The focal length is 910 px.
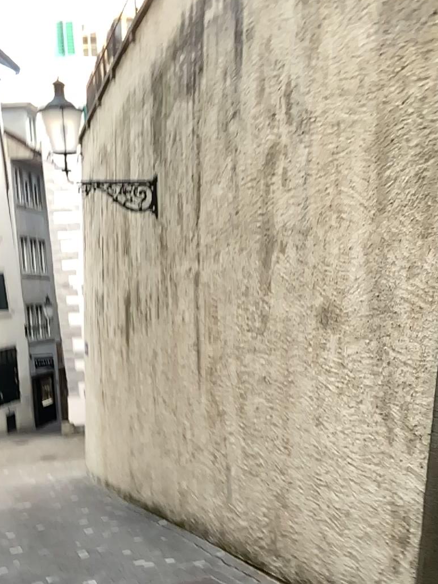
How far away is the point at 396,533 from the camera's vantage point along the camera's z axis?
4.23 meters

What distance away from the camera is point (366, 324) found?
15.0ft

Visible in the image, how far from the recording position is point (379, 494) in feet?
14.5

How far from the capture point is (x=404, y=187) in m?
4.14

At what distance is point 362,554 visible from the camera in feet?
15.3

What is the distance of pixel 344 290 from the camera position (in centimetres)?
483
